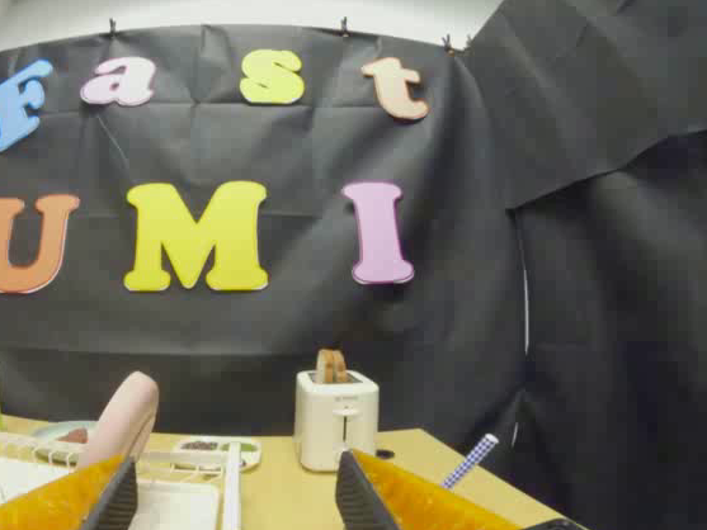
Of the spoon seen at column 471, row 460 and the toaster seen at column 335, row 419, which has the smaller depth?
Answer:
the spoon
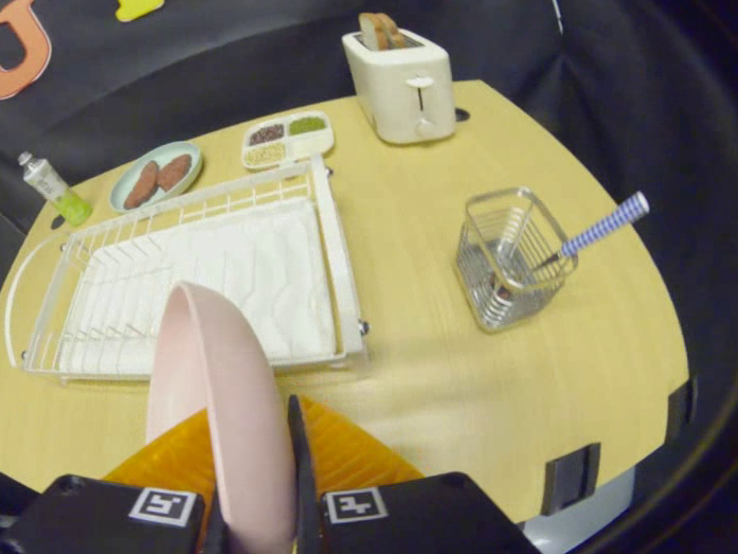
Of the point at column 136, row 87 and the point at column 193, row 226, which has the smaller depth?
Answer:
the point at column 193, row 226
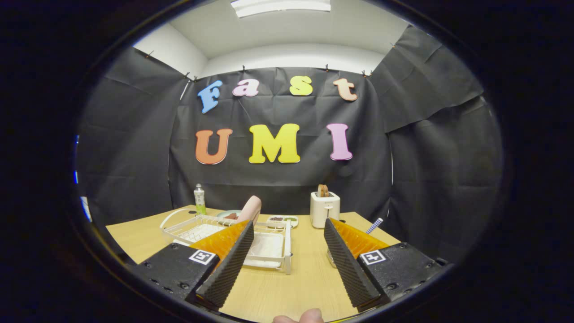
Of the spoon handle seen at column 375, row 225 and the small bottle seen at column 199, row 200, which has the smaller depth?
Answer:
the spoon handle
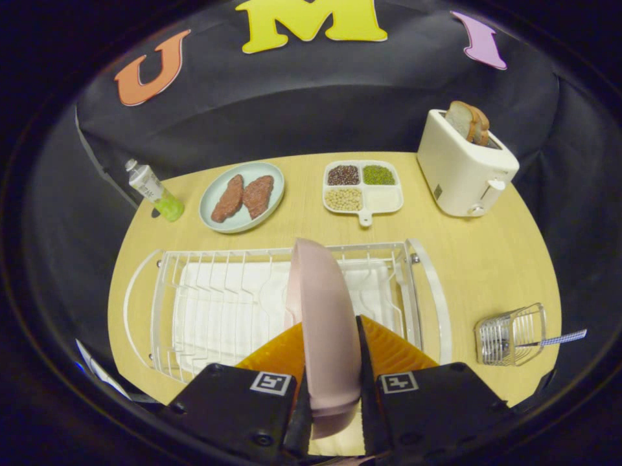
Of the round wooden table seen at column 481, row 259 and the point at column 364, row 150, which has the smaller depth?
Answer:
the round wooden table seen at column 481, row 259
